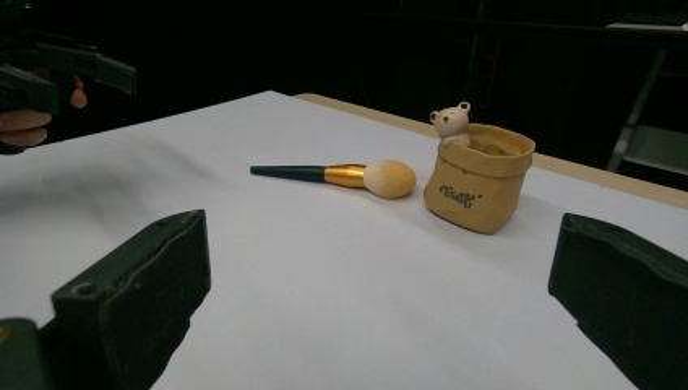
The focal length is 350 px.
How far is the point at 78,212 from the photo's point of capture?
1.155 feet

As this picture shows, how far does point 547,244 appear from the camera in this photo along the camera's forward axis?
11.76 inches

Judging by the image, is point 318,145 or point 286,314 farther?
point 318,145

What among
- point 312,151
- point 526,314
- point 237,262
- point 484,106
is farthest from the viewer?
point 484,106

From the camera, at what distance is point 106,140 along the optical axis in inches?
20.14

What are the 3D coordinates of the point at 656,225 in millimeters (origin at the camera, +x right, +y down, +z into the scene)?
(287, 28, 321)

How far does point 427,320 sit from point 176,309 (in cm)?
19.4

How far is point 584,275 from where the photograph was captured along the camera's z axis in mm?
74

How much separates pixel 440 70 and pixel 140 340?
4.877ft

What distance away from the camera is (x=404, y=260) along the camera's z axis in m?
0.285

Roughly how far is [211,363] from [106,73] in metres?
0.288

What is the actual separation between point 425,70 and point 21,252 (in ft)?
4.555

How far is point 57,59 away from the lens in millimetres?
320

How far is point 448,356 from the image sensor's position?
8.32 inches

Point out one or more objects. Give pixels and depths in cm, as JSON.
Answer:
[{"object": "pouch", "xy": [477, 189], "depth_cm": 29.3}, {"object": "whole brush", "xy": [341, 174], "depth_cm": 37.9}]

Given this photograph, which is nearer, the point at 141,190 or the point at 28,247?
the point at 28,247

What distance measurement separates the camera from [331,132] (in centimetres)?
53.2

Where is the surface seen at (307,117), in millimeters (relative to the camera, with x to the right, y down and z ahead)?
(-60, -129, 592)
